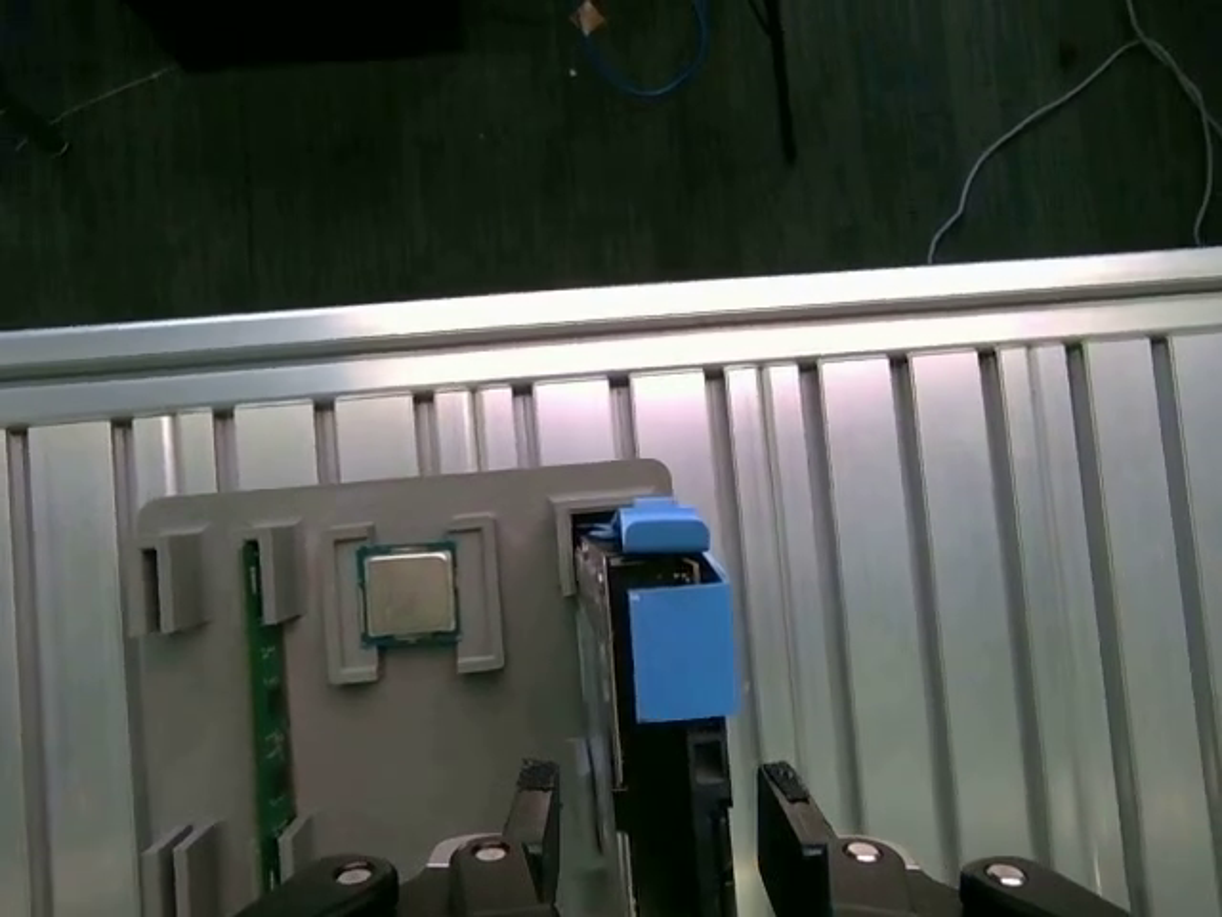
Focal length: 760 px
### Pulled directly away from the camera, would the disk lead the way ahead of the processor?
no

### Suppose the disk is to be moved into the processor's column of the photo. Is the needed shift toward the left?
yes

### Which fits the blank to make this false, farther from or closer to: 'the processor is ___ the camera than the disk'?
closer to

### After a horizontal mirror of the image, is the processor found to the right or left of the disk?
right

